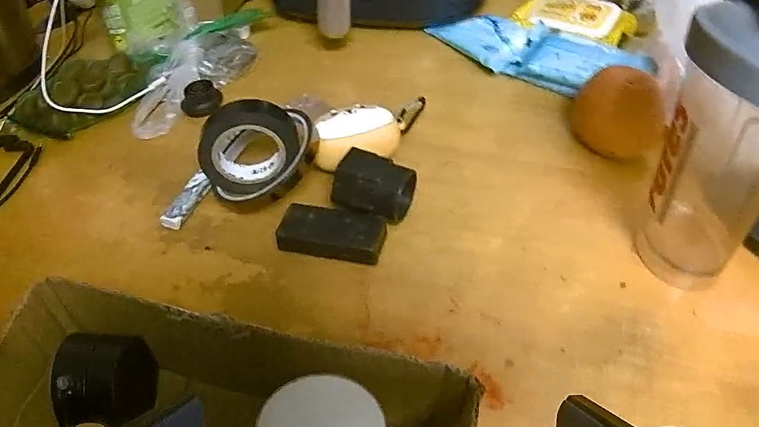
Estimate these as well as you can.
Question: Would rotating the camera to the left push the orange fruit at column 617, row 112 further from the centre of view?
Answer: yes

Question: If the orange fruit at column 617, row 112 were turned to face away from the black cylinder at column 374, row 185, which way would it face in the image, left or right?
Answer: right

